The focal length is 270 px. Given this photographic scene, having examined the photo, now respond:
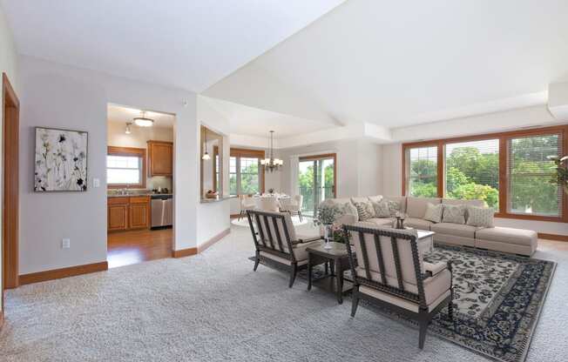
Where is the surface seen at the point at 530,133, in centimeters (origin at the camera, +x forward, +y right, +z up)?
(593, 536, 103)

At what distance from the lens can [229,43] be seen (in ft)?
10.1

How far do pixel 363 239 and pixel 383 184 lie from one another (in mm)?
6561

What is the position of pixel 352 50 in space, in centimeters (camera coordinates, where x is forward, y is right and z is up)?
(479, 120, 230)

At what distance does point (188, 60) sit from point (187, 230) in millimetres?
2597

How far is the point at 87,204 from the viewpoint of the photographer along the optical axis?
3658mm

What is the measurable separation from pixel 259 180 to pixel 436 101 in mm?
6114

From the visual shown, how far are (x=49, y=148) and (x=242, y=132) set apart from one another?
17.4 feet

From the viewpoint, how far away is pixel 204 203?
16.1 feet

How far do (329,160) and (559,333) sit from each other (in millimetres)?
6748

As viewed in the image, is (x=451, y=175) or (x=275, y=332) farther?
(x=451, y=175)

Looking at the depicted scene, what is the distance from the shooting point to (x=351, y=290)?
2.96 meters

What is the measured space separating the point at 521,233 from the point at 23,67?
293 inches

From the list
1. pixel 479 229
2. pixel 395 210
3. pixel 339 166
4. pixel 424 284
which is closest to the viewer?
pixel 424 284

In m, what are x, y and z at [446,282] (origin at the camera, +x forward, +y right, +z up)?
(2.36, 1.40, -0.87)

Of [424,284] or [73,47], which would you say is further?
[73,47]

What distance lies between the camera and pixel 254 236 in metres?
3.70

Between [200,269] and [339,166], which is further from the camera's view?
[339,166]

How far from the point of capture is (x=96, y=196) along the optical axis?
3723mm

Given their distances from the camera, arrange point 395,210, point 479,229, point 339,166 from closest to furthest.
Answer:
point 479,229 → point 395,210 → point 339,166

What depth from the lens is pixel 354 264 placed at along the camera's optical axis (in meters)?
2.47

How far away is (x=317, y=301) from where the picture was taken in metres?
2.84

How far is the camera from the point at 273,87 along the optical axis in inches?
231
